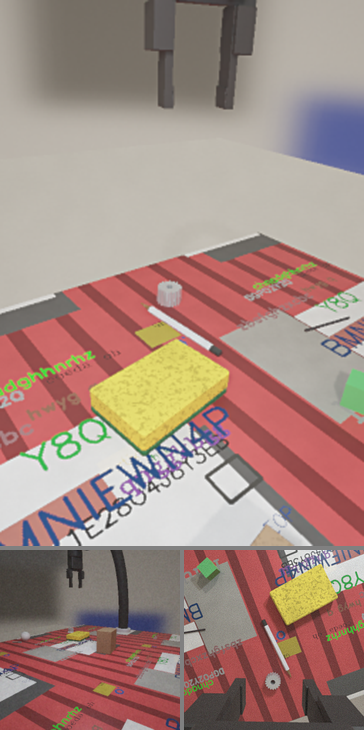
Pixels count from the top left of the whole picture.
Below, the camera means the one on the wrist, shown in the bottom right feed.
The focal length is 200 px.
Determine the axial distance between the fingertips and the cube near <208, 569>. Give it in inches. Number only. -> 8.6
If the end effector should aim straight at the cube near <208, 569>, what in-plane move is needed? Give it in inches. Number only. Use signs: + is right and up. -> [-4.8, 5.7]
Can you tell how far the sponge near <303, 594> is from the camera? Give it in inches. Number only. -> 14.5
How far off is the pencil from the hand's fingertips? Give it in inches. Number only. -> 9.2
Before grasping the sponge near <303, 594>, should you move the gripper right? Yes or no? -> Yes
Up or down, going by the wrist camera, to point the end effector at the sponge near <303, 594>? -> up
